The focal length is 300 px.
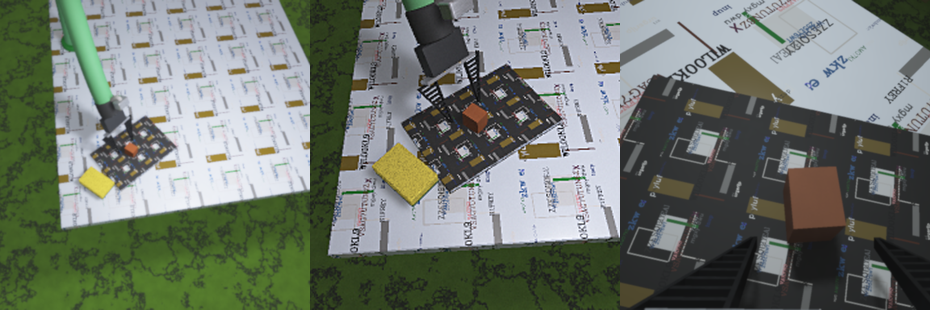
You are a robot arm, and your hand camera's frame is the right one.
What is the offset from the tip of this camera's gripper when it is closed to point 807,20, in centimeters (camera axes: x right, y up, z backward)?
(1.0, 18.4, -13.3)

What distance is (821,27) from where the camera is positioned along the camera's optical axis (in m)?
0.296

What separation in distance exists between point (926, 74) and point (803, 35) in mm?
122

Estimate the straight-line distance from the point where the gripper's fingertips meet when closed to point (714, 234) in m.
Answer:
0.063

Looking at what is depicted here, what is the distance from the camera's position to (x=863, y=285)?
0.581 feet

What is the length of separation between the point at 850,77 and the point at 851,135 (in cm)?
7.2

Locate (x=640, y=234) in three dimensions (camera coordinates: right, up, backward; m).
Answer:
(-0.081, -0.047, -0.185)

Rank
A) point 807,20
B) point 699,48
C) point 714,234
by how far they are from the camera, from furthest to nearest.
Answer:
point 807,20
point 699,48
point 714,234

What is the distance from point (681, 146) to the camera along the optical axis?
21.3cm

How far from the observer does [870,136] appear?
8.89 inches

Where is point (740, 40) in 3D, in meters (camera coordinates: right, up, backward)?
(-0.031, 0.106, -0.281)

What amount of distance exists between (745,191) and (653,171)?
0.204 feet

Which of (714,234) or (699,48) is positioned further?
(699,48)

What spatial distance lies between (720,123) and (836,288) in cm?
13.6

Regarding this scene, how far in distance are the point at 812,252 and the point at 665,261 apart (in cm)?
8.7

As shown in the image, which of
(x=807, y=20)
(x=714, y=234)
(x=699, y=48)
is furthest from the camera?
(x=807, y=20)

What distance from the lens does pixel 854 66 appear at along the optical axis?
27.5 cm

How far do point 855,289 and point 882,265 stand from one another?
0.023 m

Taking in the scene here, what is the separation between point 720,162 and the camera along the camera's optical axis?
20.9 centimetres

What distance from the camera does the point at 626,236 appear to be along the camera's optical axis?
184 mm

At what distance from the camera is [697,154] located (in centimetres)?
21.1

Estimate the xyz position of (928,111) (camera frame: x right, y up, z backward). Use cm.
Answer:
(13.5, 3.8, -25.6)

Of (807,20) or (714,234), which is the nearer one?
(714,234)

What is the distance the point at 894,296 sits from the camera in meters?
0.175
